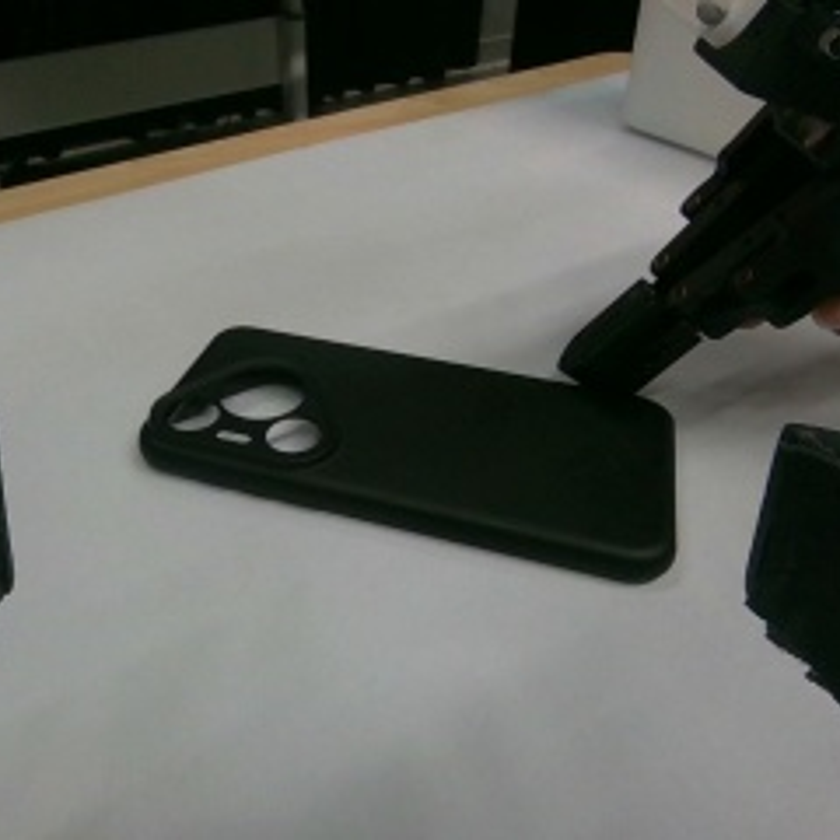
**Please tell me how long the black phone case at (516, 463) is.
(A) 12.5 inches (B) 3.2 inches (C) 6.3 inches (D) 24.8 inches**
C

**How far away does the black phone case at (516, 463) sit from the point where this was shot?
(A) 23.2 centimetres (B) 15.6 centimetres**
A

